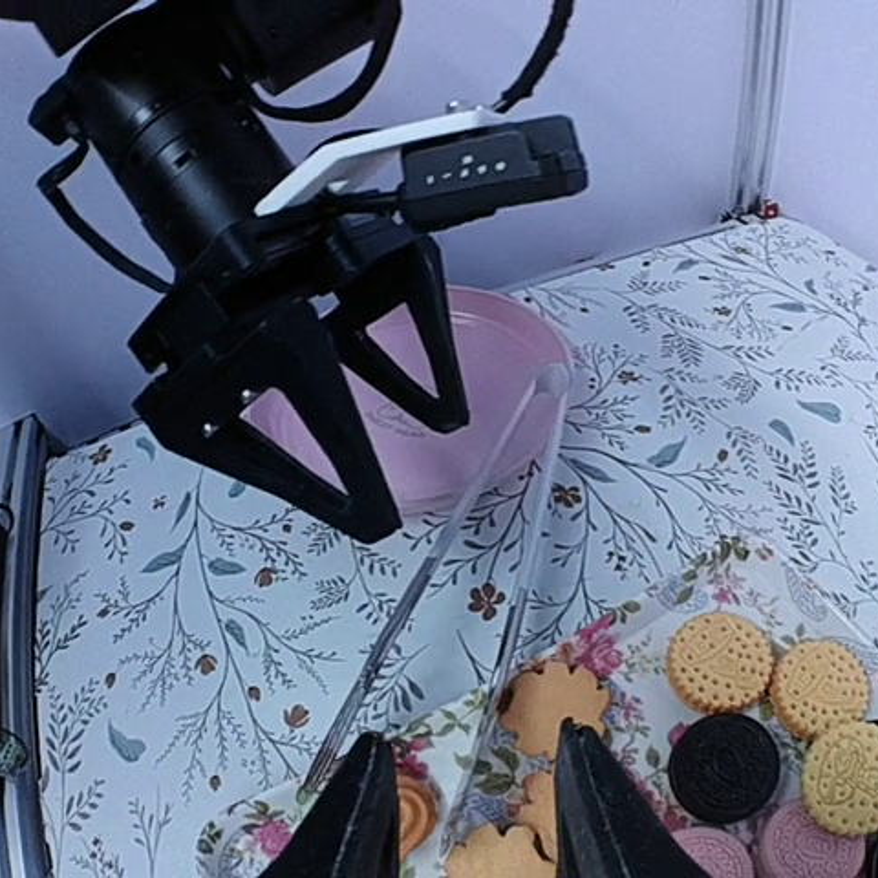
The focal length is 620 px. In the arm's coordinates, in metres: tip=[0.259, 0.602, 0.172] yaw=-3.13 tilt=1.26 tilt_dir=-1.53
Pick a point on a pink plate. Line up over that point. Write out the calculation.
Pink plate: pixel (507, 342)
Going straight down, the gripper lands at: (510, 862)
Offset right in the picture ≈ 0.016 m
Offset up in the picture ≈ 0.306 m
Picture right, in the arm's axes = (cos(yaw), sin(yaw)) = (cos(-3.13), sin(-3.13)) = (-1.000, -0.012)
Picture up, in the arm's axes = (-sin(yaw), cos(yaw)) = (0.012, -1.000)
Move = offset right × picture right + offset up × picture up = 0.016 × (-1.000, -0.012) + 0.306 × (0.012, -1.000) = (-0.012, -0.306) m
New position = tip + move = (0.259, 0.602) + (-0.012, -0.306) = (0.247, 0.296) m
Distance to move = √((-0.012)² + (-0.306)²) = 0.306 m
Lined up already (within 0.02 m)? 0.306 ≥ 0.02, so no
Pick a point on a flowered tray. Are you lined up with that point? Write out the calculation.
Flowered tray: pixel (739, 580)
Going straight down, the gripper lands at: (510, 862)
Offset right in the picture ≈ 0.117 m
Offset up in the picture ≈ 0.121 m
Picture right, in the arm's axes = (cos(yaw), sin(yaw)) = (cos(-3.13), sin(-3.13)) = (-1.000, -0.012)
Picture up, in the arm's axes = (-sin(yaw), cos(yaw)) = (0.012, -1.000)
Move = offset right × picture right + offset up × picture up = 0.117 × (-1.000, -0.012) + 0.121 × (0.012, -1.000) = (-0.116, -0.122) m
New position = tip + move = (0.259, 0.602) + (-0.116, -0.122) = (0.143, 0.480) m
Distance to move = √((-0.116)² + (-0.122)²) = 0.168 m
Lined up (within 0.02 m)? 0.168 ≥ 0.02, so no
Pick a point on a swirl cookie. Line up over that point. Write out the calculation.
Swirl cookie: pixel (717, 663)
Going straight down, the gripper lands at: (510, 862)
Offset right in the picture ≈ 0.092 m
Offset up in the picture ≈ 0.075 m
Picture right, in the arm's axes = (cos(yaw), sin(yaw)) = (cos(-3.13), sin(-3.13)) = (-1.000, -0.012)
Picture up, in the arm's axes = (-sin(yaw), cos(yaw)) = (0.012, -1.000)
Move = offset right × picture right + offset up × picture up = 0.092 × (-1.000, -0.012) + 0.075 × (0.012, -1.000) = (-0.091, -0.076) m
New position = tip + move = (0.259, 0.602) + (-0.091, -0.076) = (0.168, 0.526) m
Distance to move = √((-0.091)² + (-0.076)²) = 0.119 m
Lined up already (within 0.02 m)? 0.119 ≥ 0.02, so no
